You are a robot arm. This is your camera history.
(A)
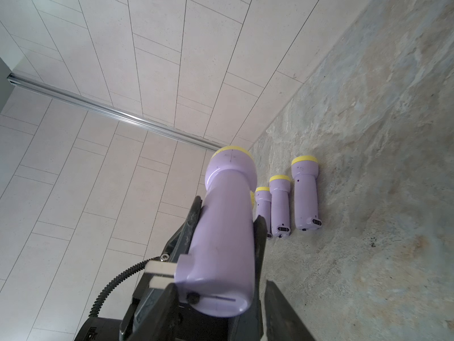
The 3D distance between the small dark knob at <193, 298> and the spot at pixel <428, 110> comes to 30.1 cm.
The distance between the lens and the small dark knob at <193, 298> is 8.9 cm.
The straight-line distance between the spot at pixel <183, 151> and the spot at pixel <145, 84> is 27.8 cm.
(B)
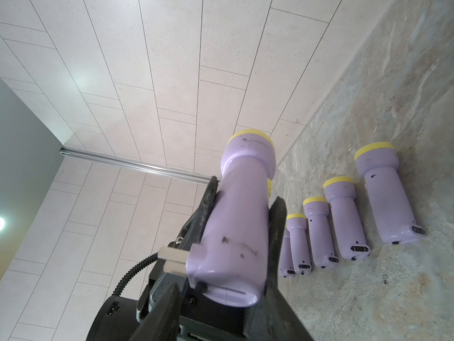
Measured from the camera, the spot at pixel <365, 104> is 36.2 cm away.
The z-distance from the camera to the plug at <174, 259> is 11.5 cm.
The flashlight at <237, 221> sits 11.4 cm from the camera.
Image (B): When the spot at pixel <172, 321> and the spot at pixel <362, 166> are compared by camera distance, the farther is the spot at pixel <362, 166>.
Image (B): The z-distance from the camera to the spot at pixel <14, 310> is 57.8 cm.
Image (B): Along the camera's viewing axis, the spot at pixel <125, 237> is 73.5 cm out.
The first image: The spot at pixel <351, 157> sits 30.7 cm from the camera.
